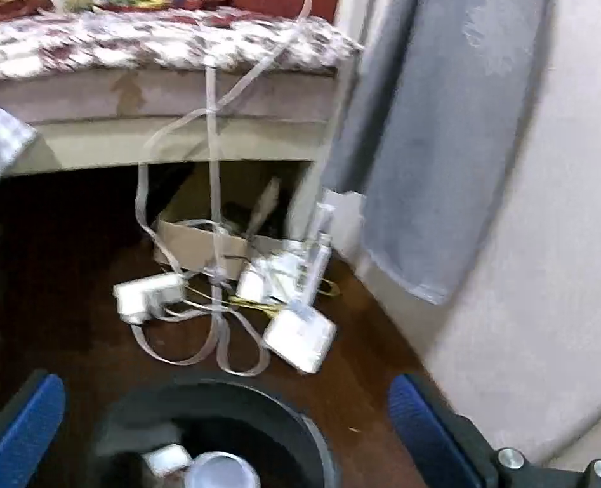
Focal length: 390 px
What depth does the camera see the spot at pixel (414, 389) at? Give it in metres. Roughly 0.094 metres
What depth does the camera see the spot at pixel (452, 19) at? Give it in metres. Roughly 0.373 metres
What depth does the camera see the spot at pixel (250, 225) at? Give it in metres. Roughly 0.912 metres
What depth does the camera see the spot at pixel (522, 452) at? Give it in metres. Roughly 0.494 metres
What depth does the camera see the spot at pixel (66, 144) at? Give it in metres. Roughly 0.587 metres
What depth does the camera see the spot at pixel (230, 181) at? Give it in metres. Roughly 0.991 metres
